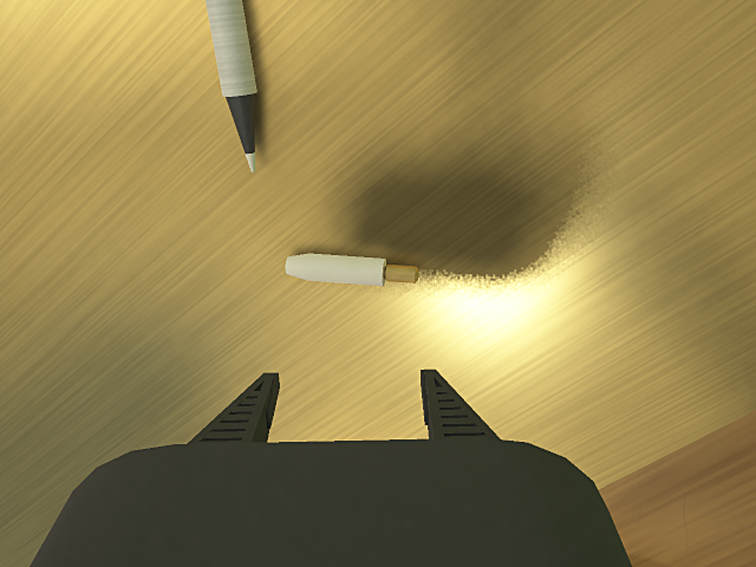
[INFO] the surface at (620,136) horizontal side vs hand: Right.
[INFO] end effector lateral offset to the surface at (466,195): 0.035 meters to the right.
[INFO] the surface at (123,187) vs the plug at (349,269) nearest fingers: The plug at (349,269).
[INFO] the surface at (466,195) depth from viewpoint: 0.210 meters.
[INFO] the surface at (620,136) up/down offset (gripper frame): 0.056 meters up.
